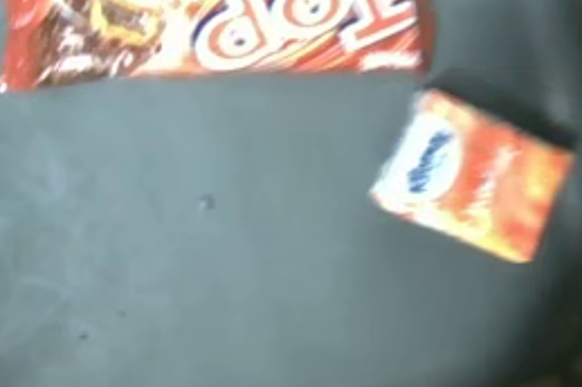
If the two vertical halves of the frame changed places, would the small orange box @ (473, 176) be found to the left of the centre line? yes
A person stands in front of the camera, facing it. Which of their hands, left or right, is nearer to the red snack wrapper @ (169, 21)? right
